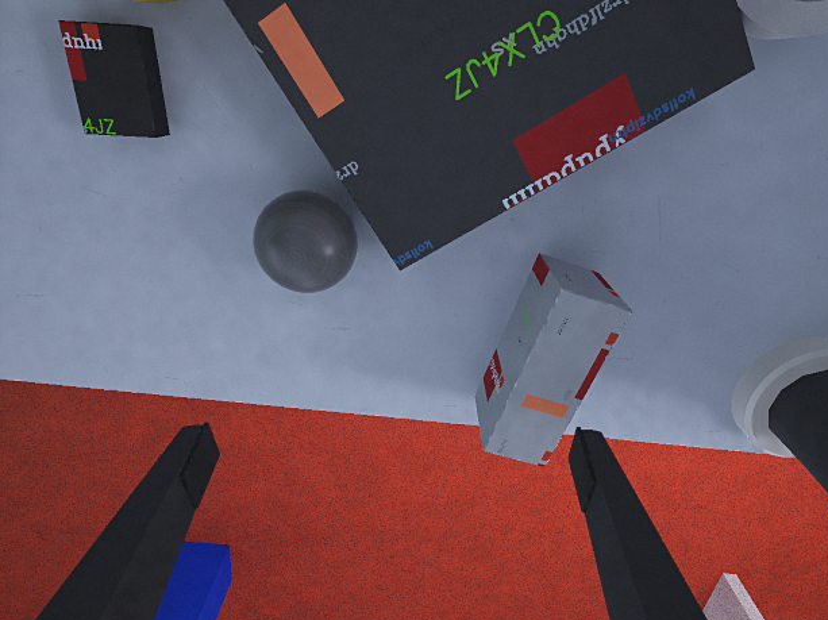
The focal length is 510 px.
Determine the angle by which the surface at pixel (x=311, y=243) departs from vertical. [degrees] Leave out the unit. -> 66
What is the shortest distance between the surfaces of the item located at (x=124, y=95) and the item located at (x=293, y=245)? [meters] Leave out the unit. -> 0.066
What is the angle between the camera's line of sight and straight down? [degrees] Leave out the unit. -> 24
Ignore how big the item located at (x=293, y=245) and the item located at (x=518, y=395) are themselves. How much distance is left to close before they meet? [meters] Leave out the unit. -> 0.106
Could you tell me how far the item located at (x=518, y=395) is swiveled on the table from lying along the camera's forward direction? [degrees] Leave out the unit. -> 15
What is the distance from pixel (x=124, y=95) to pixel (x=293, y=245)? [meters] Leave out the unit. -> 0.117
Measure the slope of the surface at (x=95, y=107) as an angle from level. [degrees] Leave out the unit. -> 0
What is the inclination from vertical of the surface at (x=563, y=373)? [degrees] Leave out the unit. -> 90
